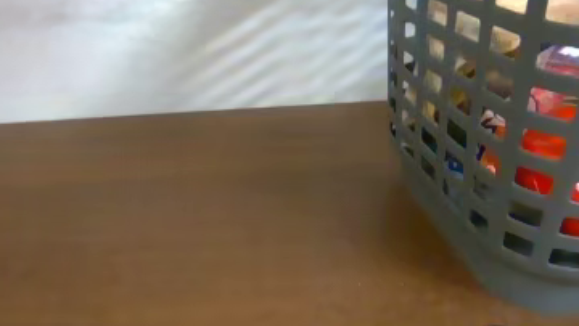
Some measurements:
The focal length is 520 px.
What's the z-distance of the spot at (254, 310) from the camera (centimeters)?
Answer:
It's roughly 34.0 cm from the lens.
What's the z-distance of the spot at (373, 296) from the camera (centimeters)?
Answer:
It's roughly 35.8 cm from the lens.
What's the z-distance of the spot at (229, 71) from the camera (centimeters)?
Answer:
It's roughly 60.7 cm from the lens.
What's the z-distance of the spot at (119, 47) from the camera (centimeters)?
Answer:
It's roughly 57.1 cm from the lens.
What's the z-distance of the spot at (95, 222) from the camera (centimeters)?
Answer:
It's roughly 41.8 cm from the lens.
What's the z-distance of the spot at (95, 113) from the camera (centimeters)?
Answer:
It's roughly 60.2 cm from the lens.
